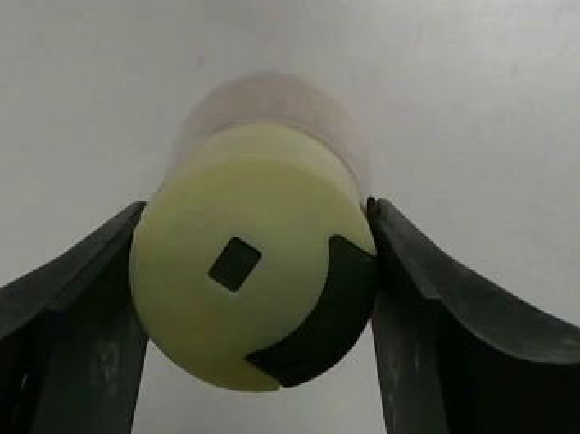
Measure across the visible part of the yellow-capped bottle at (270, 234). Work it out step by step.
True size ≈ 4.1 cm
Edge pixels: (135, 234), (371, 234)
Size in the image = 371 - 135 = 236 px
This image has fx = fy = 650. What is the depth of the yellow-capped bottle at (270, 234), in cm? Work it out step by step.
Depth = focal length × true size / size in the image = 650 × 4.1 / 236 = 11.3 cm
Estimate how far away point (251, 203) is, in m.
0.112
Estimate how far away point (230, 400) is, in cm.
29.8
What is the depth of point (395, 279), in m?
0.110
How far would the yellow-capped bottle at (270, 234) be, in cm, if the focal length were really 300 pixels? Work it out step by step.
Depth = focal length × true size / size in the image = 300 × 4.1 / 236 = 5.2 cm
